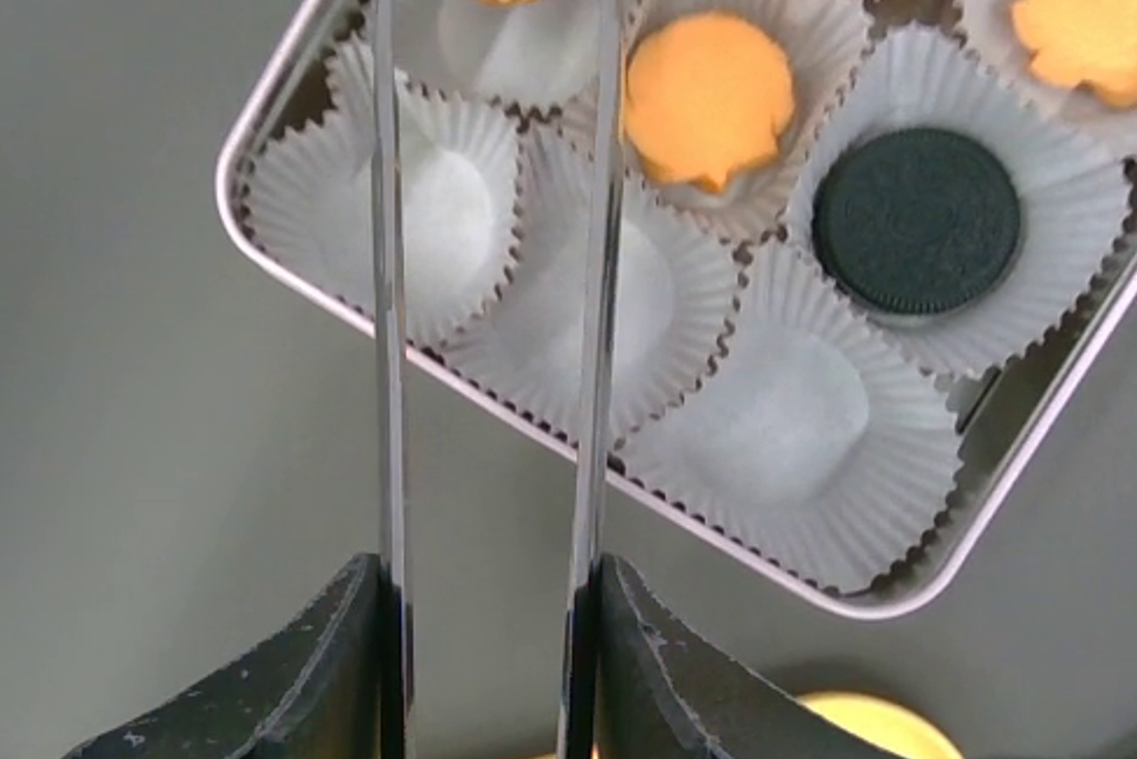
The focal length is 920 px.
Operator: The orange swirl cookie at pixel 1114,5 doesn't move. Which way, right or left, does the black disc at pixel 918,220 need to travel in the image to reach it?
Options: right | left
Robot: right
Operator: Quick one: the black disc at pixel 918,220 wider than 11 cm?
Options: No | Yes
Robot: No
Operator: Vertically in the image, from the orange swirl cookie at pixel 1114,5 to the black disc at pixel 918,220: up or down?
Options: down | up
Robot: down
